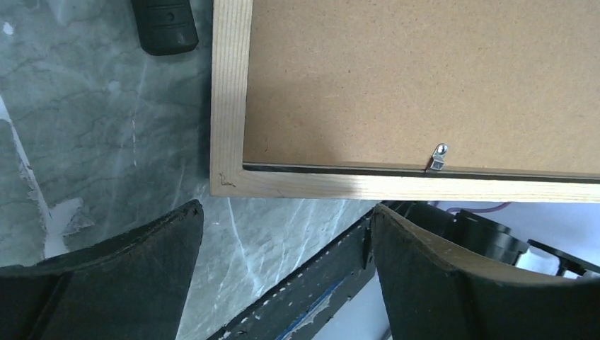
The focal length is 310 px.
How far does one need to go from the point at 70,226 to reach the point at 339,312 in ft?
1.11

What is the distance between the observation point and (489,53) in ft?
0.56

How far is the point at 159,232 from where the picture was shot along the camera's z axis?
3.96 inches

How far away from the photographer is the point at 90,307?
2.67 inches

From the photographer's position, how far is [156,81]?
0.13 m

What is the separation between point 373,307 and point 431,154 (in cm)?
40.3

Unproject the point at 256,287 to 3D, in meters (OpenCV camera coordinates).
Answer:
(-0.033, 0.088, 0.233)

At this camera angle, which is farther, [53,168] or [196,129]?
[196,129]

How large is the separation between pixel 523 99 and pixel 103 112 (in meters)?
0.22

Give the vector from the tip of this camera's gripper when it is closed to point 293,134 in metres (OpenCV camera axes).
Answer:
(0.003, -0.037, 0.011)

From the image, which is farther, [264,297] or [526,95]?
[264,297]

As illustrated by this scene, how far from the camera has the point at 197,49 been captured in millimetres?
134

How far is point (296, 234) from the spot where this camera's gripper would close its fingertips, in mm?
106

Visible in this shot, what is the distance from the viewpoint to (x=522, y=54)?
6.84 inches

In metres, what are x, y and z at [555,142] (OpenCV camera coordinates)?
(0.166, -0.019, 0.195)

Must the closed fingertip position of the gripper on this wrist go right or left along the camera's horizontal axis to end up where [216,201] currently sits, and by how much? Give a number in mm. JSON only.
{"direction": "left", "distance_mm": 41}

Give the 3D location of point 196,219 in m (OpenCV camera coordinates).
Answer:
(-0.046, 0.021, 0.136)

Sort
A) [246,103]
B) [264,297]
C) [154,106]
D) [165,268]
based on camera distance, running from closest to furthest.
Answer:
[165,268] → [154,106] → [246,103] → [264,297]

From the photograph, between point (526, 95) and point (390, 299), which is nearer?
point (390, 299)

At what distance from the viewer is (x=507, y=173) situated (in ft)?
0.64

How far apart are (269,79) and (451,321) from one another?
12.3 centimetres

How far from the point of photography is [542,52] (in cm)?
17.6

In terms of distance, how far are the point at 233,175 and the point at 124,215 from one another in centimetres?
5.1

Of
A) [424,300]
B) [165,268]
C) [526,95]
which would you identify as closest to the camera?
[424,300]

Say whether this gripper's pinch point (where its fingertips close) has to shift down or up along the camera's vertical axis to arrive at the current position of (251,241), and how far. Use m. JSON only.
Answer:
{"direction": "down", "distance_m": 0.030}

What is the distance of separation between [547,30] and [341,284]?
0.956 feet

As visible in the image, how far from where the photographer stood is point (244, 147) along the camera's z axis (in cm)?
15.6
